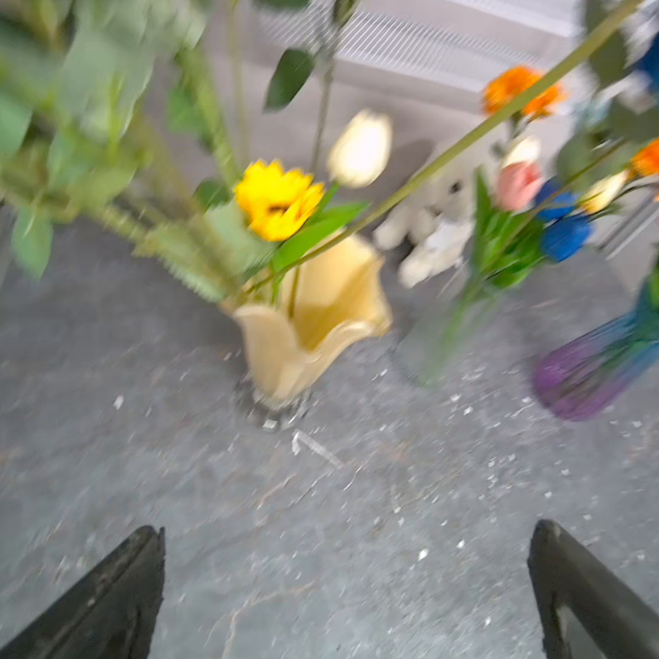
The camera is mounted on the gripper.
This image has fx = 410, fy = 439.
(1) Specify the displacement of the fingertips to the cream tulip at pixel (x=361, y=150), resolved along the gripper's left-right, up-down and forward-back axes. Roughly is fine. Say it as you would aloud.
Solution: One centimetre right, six centimetres up and twenty-two centimetres forward
